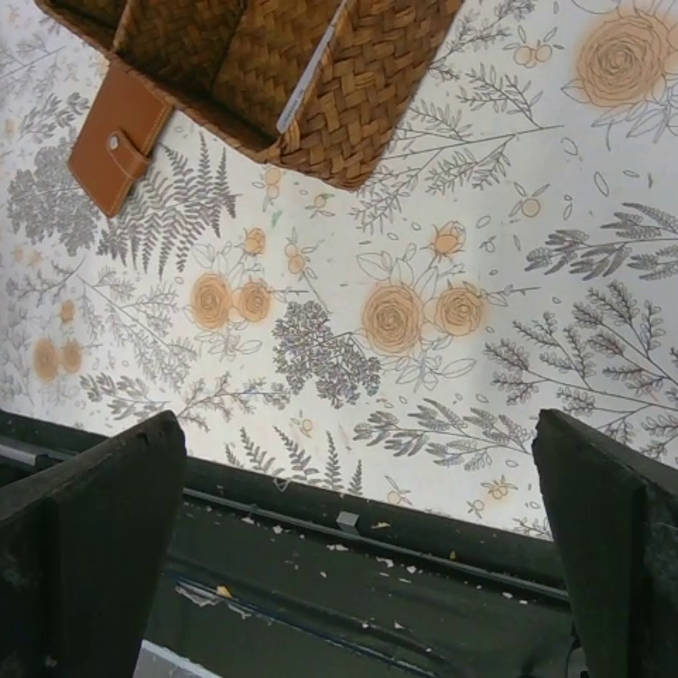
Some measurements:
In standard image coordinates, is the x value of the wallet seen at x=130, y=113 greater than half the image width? No.
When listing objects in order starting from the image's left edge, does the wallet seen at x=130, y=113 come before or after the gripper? Before.
